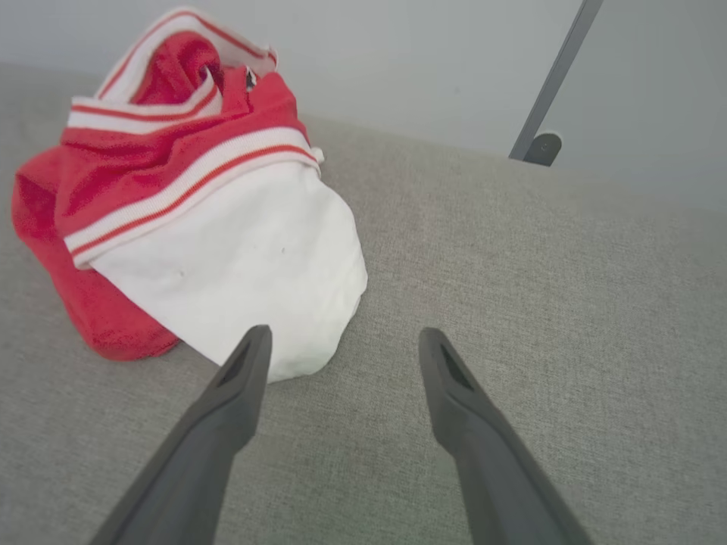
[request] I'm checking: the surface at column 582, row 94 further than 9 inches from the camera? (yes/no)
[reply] Yes
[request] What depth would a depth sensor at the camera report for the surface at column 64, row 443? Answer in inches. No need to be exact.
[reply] 6 inches
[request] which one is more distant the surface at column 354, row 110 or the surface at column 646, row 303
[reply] The surface at column 354, row 110
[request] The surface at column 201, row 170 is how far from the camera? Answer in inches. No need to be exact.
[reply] 7 inches
